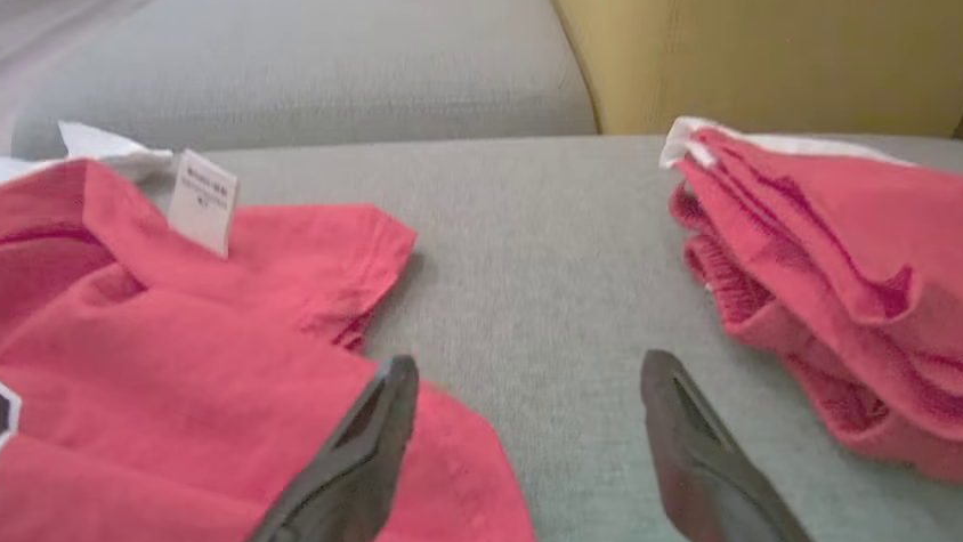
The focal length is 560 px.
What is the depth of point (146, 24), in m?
0.591
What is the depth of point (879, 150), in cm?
37.9
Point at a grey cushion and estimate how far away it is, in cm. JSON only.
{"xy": [365, 27], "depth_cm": 55.6}
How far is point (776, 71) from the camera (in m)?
0.435
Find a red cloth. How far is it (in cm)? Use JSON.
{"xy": [948, 322], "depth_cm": 14.5}
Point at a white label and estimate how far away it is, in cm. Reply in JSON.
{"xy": [203, 202], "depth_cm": 20.0}
